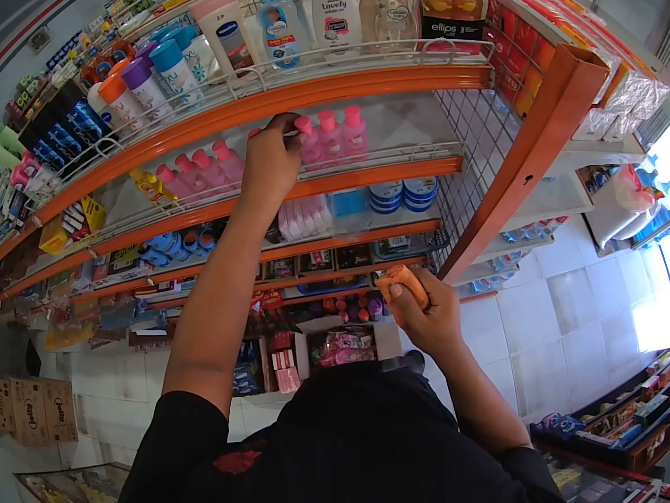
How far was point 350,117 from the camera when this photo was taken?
1.332ft

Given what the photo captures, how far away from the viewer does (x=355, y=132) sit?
0.426 meters

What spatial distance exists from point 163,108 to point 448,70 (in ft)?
1.241

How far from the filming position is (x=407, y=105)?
53.4 centimetres

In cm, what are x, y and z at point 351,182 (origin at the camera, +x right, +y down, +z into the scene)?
(2.9, -12.2, 50.4)

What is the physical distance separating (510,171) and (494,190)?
0.233ft

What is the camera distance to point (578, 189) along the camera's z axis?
56.9 centimetres

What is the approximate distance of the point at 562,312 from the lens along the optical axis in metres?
1.374

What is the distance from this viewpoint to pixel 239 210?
1.185ft

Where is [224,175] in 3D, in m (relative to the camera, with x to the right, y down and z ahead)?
(-0.192, -0.133, 0.471)

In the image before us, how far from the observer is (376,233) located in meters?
0.705

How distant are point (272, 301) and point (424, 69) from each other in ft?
3.469

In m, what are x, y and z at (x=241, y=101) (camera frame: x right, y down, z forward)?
(-0.120, -0.191, 0.322)

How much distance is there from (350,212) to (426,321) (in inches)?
17.09

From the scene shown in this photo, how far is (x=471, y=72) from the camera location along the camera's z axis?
0.981 feet

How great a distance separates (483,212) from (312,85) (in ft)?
1.285

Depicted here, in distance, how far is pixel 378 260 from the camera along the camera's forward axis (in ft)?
2.979

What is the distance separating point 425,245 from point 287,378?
2.768 feet
